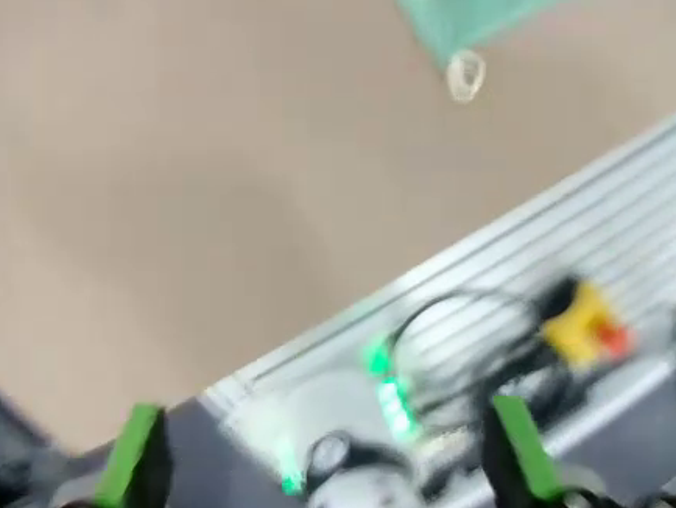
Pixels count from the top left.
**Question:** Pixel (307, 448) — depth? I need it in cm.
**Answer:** Roughly 57.2 centimetres

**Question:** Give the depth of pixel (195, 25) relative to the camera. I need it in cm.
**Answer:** Roughly 33.1 centimetres

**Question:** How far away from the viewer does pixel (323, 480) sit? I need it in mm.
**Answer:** Roughly 530 millimetres

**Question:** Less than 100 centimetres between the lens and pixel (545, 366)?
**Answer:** Yes

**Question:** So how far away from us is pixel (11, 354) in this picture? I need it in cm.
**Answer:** Roughly 41.4 centimetres

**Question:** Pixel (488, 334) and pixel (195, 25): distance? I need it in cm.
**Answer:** Roughly 48.8 centimetres

